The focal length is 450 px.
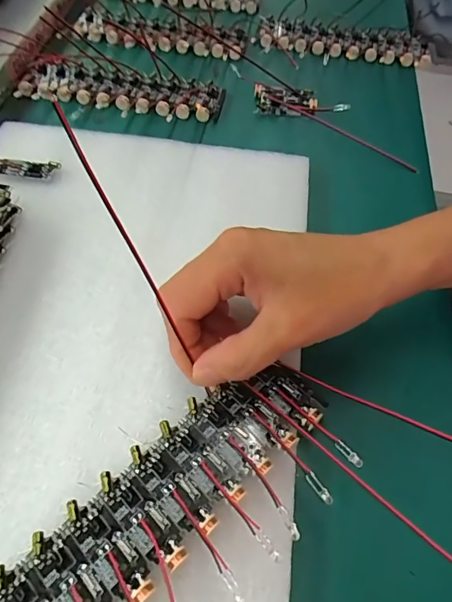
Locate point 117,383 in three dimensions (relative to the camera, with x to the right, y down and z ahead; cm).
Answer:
(-5.2, 3.9, 21.1)

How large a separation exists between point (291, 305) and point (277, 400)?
5.4 cm

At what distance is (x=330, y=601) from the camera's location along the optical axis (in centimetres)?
17.2

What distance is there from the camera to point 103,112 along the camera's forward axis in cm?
34.2

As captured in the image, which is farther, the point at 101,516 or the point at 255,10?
the point at 255,10

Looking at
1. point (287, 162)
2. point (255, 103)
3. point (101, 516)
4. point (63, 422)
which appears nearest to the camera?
point (101, 516)

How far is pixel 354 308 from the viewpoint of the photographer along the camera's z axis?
0.179m

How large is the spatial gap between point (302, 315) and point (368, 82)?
0.298 metres

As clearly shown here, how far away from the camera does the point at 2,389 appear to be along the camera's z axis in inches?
8.20

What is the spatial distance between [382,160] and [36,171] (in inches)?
9.42

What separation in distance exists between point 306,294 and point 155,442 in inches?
3.59

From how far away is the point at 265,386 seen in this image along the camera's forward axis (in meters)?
0.209

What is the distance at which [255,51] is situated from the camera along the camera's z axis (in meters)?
0.399

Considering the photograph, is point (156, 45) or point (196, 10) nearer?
point (156, 45)

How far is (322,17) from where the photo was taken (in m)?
0.859

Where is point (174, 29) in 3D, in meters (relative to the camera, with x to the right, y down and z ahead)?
(-0.048, -0.255, 0.417)

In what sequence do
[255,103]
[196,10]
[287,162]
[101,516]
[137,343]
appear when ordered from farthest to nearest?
[196,10] > [255,103] > [287,162] > [137,343] > [101,516]

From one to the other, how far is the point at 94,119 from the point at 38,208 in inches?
4.09

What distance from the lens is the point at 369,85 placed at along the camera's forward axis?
37.6 centimetres

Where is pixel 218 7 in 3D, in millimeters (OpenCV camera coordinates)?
(-7, -290, 439)

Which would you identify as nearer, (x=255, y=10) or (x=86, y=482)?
(x=86, y=482)

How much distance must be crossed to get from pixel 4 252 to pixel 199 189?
122mm

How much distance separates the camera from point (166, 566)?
0.535ft
